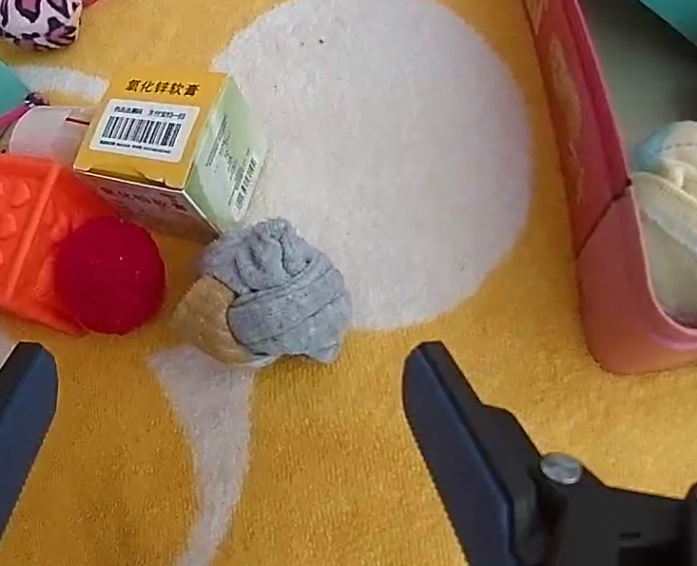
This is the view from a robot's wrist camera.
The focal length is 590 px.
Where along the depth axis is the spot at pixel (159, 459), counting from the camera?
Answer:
7.6 inches
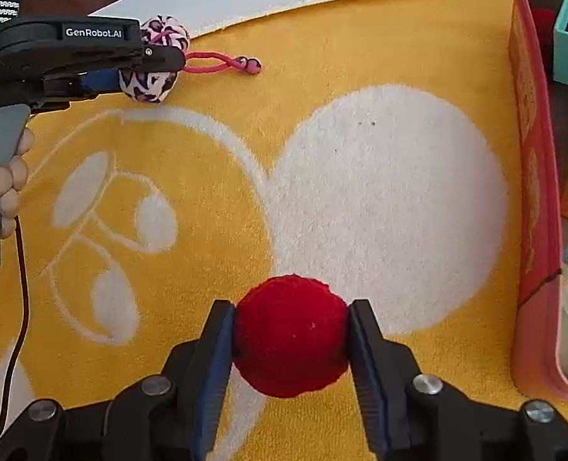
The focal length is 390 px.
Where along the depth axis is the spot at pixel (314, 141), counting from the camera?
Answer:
9.1 inches
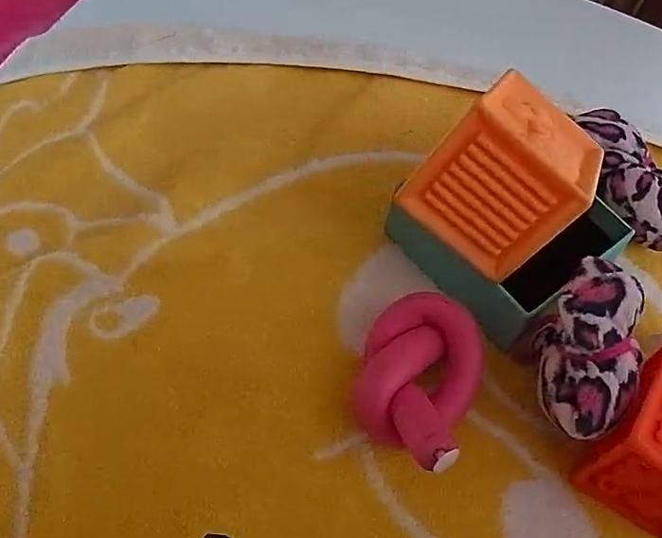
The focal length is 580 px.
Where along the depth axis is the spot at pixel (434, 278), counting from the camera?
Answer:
10.0 inches
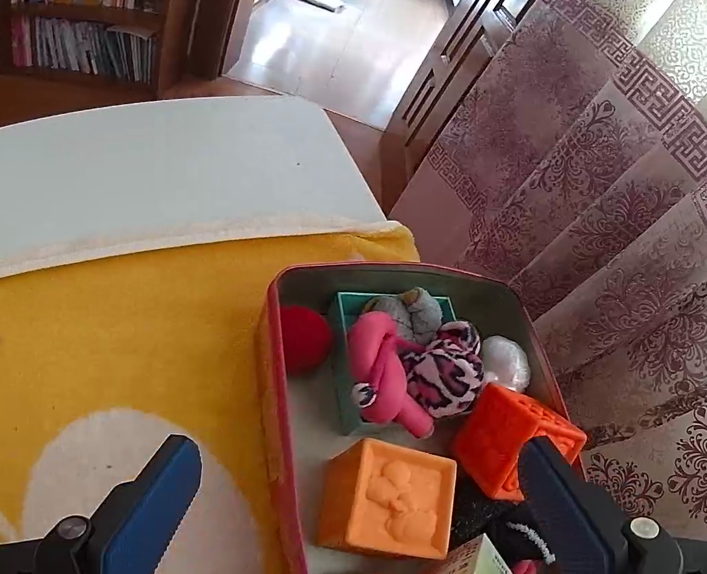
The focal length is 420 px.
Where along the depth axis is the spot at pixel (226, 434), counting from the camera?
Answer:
8.8 inches
